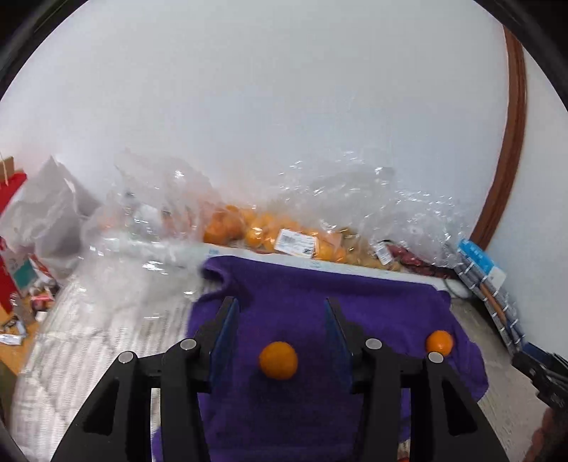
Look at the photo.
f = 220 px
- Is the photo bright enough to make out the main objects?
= Yes, the scene is well lit and the main objects are easy to make out.
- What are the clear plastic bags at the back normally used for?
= They are normally used for holding and carrying things such as food.
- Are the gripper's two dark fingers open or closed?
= The two fingers are open, with a gap between them.
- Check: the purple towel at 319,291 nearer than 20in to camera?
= Yes.
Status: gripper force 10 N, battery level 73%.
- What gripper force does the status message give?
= The status message gives a gripper force of 10 N.
